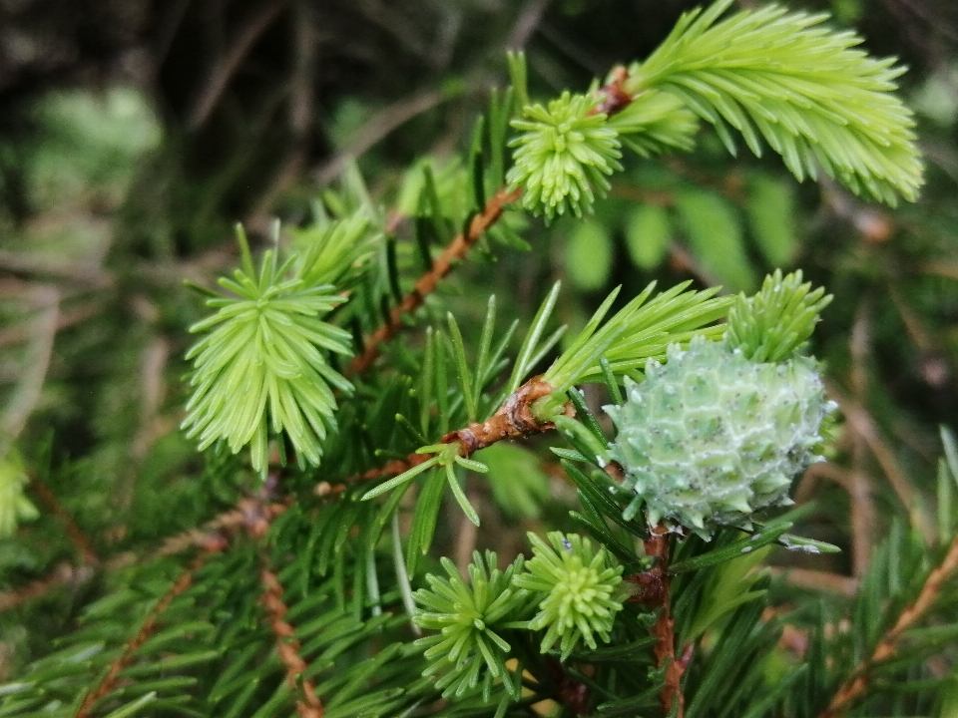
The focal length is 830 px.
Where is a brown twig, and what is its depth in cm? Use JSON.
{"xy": [469, 237], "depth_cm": 11.8}
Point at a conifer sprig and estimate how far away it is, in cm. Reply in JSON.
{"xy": [266, 362], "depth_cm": 9.7}
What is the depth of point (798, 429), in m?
0.080
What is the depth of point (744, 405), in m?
0.079
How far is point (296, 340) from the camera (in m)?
0.097
